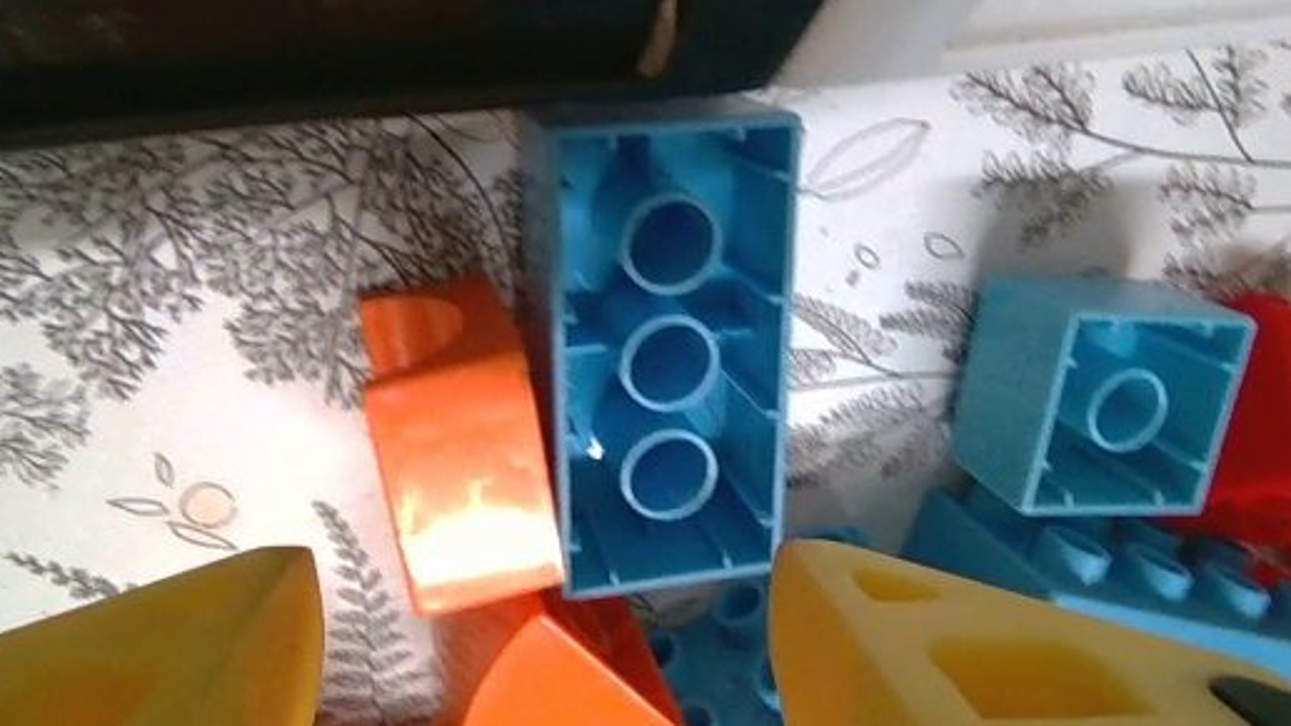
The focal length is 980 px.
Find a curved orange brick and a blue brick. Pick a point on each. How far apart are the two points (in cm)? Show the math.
Curved orange brick: at (453, 415), depth ≈ 11.1 cm
Blue brick: at (1102, 380), depth ≈ 14.1 cm
Gap across the image ≈ 9.2 cm
Depth gap = 14.1 - 11.1 = 3.0 cm
Total distance = √(gap across the image² + depth gap²) = √(9.2² + 3.0²) = 9.7 cm
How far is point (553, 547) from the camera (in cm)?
11.7
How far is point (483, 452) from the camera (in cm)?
11.3
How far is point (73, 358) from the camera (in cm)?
13.2
